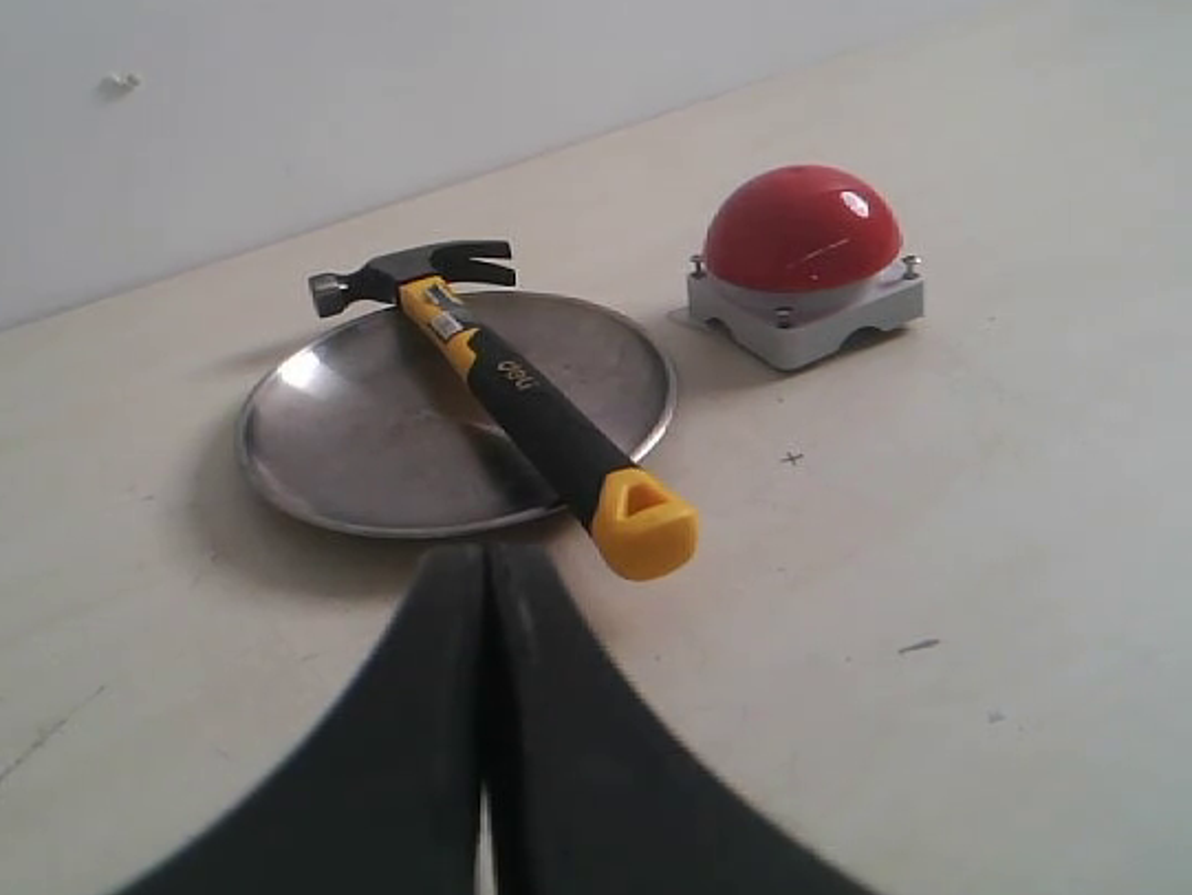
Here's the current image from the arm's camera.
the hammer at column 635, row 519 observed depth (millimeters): 361
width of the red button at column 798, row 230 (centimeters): 9
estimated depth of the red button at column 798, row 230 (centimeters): 51
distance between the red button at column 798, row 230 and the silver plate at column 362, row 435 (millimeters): 226
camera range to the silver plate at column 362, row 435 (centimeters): 51
